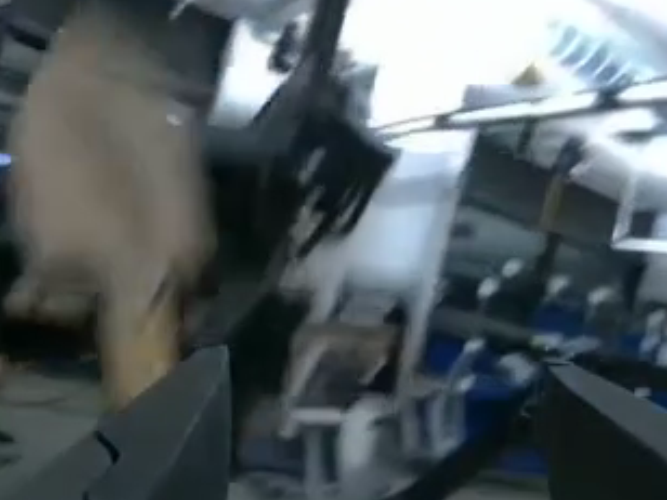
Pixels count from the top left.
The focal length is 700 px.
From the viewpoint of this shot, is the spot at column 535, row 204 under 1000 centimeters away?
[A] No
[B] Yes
[B]
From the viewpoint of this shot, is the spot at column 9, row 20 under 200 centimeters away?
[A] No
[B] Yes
[A]
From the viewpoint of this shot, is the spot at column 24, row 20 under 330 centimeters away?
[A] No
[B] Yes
[A]
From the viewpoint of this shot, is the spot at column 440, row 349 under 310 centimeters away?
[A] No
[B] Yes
[A]
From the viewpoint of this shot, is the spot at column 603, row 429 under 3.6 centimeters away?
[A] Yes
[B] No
[B]
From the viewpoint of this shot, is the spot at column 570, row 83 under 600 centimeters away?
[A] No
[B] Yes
[B]
